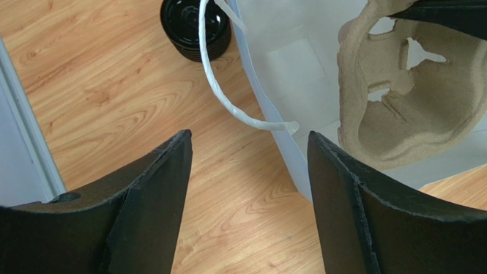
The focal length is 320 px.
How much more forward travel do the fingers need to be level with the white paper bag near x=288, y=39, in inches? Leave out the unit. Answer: 11.7
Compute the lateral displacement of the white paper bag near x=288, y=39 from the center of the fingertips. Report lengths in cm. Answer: 5.4 right
